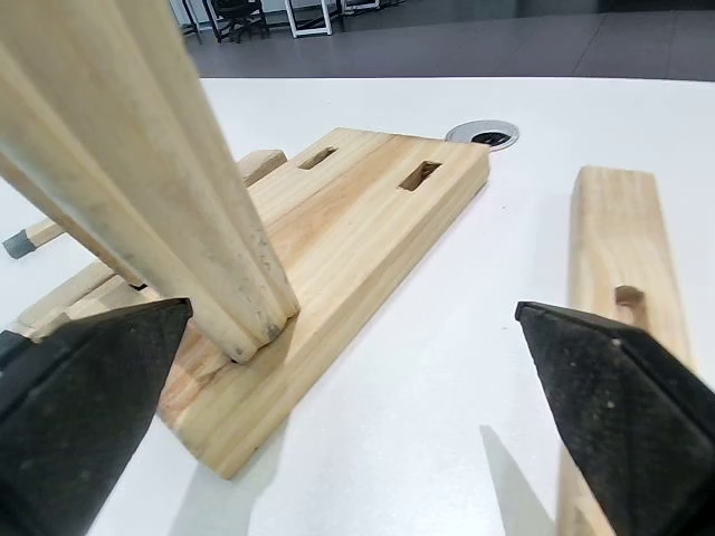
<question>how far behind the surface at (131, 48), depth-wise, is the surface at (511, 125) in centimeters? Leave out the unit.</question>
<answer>21.8</answer>
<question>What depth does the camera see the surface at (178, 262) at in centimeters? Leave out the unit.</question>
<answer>10.3</answer>
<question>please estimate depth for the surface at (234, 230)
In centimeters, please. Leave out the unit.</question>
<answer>11.1</answer>
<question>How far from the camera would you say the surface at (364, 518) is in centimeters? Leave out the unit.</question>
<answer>11.9</answer>
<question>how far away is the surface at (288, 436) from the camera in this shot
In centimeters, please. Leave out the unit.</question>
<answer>14.4</answer>
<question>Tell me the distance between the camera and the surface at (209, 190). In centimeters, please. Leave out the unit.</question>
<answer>9.8</answer>
